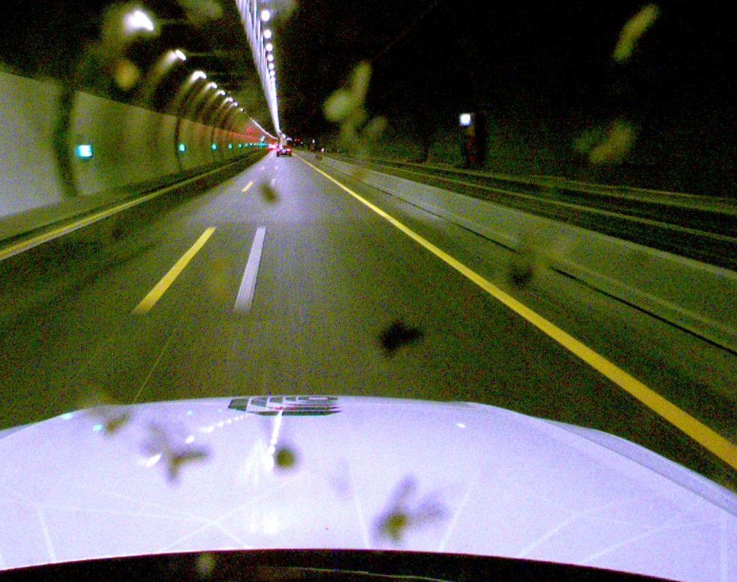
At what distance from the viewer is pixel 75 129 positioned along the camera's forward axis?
1805cm

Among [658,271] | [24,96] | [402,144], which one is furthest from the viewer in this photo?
[402,144]

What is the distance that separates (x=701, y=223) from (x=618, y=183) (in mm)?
9901

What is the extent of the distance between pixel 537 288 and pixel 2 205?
430 inches

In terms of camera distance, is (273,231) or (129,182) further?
(129,182)

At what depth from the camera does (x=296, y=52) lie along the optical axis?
4531 centimetres

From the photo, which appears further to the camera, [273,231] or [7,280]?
[273,231]

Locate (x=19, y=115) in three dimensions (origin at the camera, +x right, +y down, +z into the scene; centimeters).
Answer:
(-795, -379, 1394)

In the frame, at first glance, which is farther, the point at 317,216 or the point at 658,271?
the point at 317,216

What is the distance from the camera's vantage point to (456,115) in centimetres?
4008

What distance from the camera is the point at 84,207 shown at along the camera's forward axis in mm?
15017

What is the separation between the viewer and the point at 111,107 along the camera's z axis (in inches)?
842

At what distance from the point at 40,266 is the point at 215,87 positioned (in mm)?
34200

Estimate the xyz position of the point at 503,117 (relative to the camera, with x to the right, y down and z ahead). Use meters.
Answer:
(6.37, -8.19, 32.39)

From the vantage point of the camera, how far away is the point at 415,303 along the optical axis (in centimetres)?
669

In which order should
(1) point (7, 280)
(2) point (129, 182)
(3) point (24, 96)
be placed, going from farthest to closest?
(2) point (129, 182), (3) point (24, 96), (1) point (7, 280)

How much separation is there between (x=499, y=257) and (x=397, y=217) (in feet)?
15.9

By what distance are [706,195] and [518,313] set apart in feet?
42.3

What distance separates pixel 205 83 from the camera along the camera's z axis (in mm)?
36886

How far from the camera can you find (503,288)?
24.5 feet

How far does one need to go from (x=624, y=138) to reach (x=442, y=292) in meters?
17.4

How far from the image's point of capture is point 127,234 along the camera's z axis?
11.3 meters

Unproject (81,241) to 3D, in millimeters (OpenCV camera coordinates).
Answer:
(-4601, -715, 10292)
